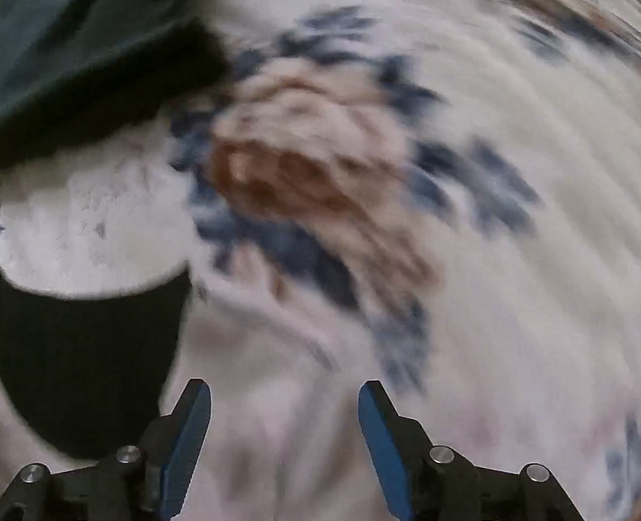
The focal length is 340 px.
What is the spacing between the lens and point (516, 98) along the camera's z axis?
0.559 feet

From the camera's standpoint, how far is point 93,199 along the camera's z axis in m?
0.18

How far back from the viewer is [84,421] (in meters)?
0.15

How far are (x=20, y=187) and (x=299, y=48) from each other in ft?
0.75

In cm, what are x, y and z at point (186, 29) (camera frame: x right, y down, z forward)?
(-7.3, -14.0, 15.4)

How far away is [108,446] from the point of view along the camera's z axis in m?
0.14

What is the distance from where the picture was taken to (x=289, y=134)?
174 mm

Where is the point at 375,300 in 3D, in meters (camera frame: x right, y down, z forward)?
(0.026, 0.018, 0.155)

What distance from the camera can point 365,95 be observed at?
0.17 meters

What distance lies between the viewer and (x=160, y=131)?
0.598 ft

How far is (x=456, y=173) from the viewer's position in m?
0.16

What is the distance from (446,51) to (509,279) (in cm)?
14.7

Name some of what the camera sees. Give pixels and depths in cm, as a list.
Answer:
- black garment (81, 361): 15.5 cm

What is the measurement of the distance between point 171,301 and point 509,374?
0.18 m

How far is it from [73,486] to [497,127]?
237 mm
